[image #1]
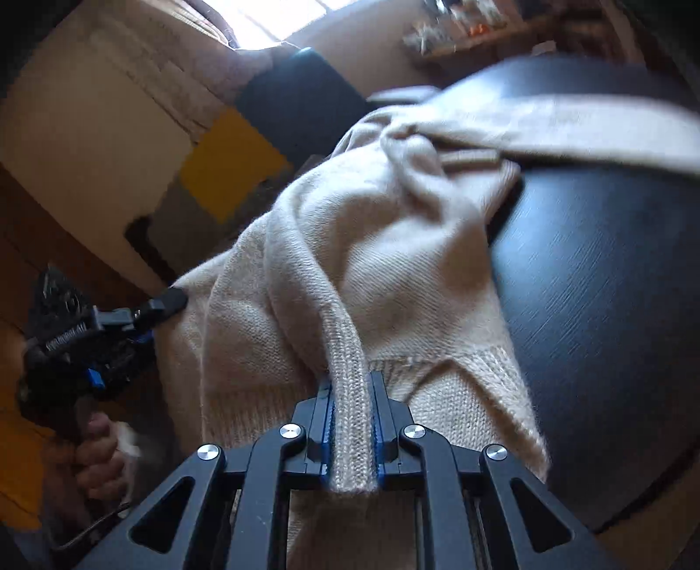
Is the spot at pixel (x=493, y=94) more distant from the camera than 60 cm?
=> No
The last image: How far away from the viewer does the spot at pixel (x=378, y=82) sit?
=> The spot at pixel (x=378, y=82) is at a depth of 90.5 cm.
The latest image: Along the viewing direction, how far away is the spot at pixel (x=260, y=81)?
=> The camera is separated from the spot at pixel (x=260, y=81) by 69.3 cm.
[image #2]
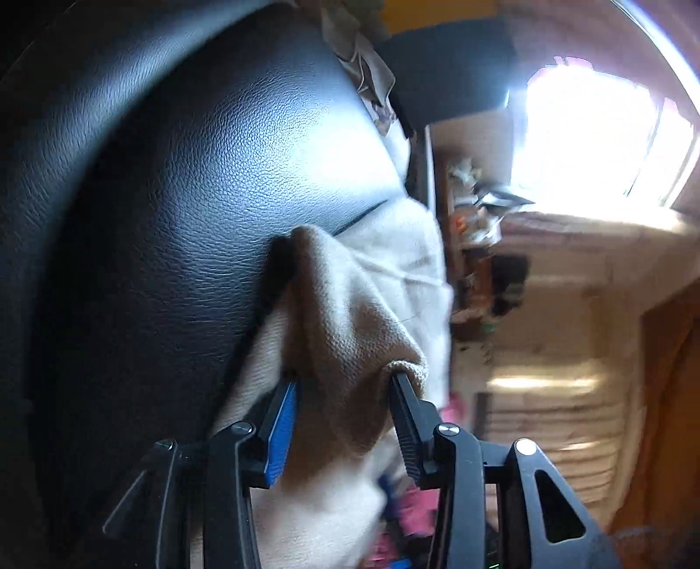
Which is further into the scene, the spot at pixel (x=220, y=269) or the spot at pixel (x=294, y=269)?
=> Measured from the camera, the farther of the spot at pixel (x=220, y=269) and the spot at pixel (x=294, y=269) is the spot at pixel (x=294, y=269).
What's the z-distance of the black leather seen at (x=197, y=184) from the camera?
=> The camera is separated from the black leather seen at (x=197, y=184) by 9.6 cm.
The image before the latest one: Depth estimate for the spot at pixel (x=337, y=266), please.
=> Judging by eye, the spot at pixel (x=337, y=266) is 14.6 cm from the camera.
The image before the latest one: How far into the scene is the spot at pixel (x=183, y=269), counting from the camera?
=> The distance between the lens and the spot at pixel (x=183, y=269) is 108.8 cm.
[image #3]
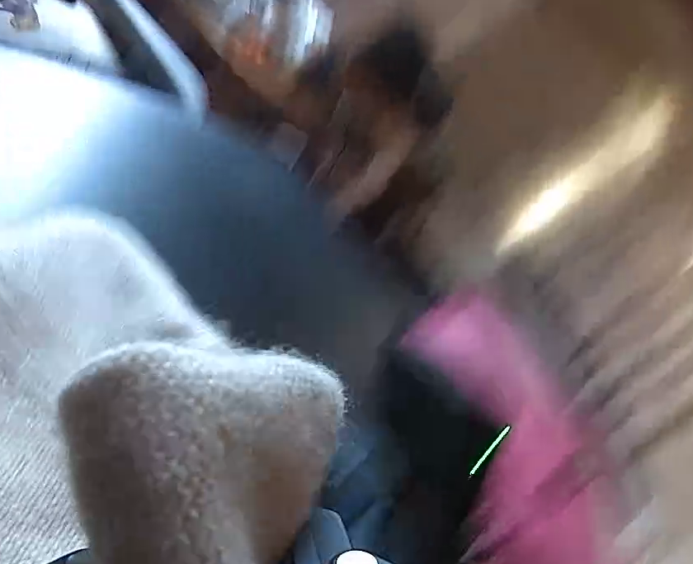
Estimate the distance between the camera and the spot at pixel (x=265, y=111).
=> The depth of the spot at pixel (x=265, y=111) is 147.8 cm.
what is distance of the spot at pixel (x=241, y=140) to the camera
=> The photo places the spot at pixel (x=241, y=140) at a depth of 77.2 cm.
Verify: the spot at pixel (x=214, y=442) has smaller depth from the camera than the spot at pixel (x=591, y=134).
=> Yes
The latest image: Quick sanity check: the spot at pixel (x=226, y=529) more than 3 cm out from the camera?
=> Yes
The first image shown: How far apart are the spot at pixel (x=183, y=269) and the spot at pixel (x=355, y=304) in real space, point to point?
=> The distance from the spot at pixel (x=183, y=269) to the spot at pixel (x=355, y=304) is 124.8 cm.
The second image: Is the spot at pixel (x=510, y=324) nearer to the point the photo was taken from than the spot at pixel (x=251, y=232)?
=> No
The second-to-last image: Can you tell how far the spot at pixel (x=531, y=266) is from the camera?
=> The depth of the spot at pixel (x=531, y=266) is 206.4 cm.
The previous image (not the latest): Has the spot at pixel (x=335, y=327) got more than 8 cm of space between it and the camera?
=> Yes
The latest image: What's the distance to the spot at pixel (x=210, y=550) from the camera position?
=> Along the camera's viewing axis, the spot at pixel (x=210, y=550) is 6.1 cm out.
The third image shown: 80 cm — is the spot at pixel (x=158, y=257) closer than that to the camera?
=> Yes
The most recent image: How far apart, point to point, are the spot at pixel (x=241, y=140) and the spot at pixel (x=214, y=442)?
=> In the real scene, the spot at pixel (x=241, y=140) and the spot at pixel (x=214, y=442) are separated by 76.0 cm, point to point.
